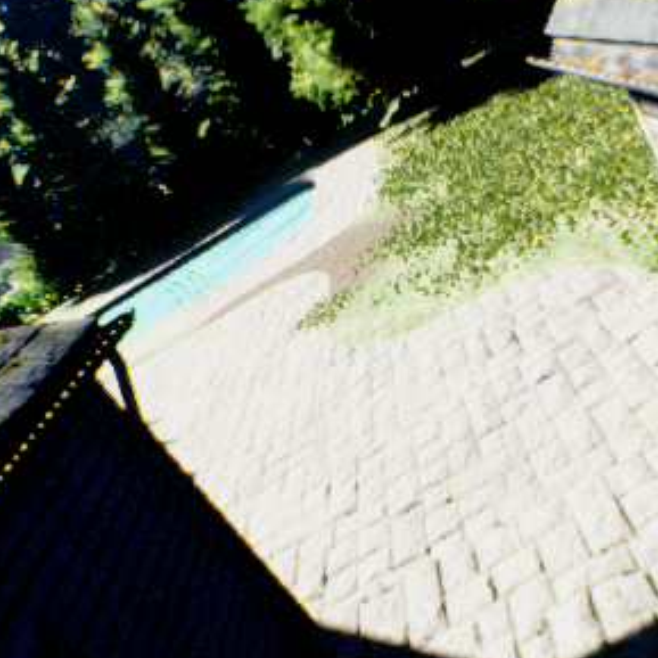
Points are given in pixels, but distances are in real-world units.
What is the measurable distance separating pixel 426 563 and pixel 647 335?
11.1 ft

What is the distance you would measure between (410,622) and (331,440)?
3.87m

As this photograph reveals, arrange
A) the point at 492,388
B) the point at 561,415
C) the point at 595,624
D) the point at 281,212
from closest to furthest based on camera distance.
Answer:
the point at 595,624
the point at 561,415
the point at 492,388
the point at 281,212

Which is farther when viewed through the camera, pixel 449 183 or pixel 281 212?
pixel 281 212

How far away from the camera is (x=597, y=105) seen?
51.4 feet

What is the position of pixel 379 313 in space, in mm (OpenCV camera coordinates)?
(949, -305, 12986)

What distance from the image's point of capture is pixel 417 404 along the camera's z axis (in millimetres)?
9399

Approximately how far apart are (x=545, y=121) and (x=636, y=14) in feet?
45.9

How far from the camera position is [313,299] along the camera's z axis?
16053mm

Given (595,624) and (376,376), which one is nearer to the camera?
(595,624)

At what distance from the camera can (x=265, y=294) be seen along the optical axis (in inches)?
741

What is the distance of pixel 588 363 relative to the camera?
7.84 m

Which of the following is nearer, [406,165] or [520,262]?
[520,262]

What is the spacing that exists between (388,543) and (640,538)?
8.81 feet

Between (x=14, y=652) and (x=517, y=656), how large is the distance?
3.35m

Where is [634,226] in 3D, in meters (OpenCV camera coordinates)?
(4.36, -1.46, 9.87)

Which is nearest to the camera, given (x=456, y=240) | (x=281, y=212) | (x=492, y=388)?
(x=492, y=388)

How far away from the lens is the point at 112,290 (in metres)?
37.1

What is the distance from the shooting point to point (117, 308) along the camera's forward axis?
112 feet

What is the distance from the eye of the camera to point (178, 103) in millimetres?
39193

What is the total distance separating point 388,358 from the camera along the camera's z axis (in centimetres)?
1112

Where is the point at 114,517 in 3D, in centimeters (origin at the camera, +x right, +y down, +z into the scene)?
(-152, 136, 559)

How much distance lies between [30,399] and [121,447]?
3.96ft
